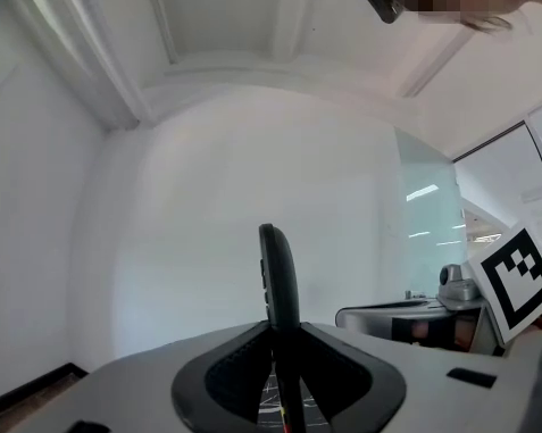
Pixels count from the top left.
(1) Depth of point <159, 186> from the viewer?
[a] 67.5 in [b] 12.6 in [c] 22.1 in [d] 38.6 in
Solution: d
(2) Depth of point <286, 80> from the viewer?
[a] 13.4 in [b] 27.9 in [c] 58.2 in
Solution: c
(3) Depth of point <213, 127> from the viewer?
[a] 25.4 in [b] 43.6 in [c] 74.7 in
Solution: b
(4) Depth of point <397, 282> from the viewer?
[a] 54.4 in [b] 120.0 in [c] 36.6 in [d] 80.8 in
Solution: c
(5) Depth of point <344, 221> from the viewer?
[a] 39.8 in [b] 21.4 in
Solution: a
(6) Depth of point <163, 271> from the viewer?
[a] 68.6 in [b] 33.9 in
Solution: b
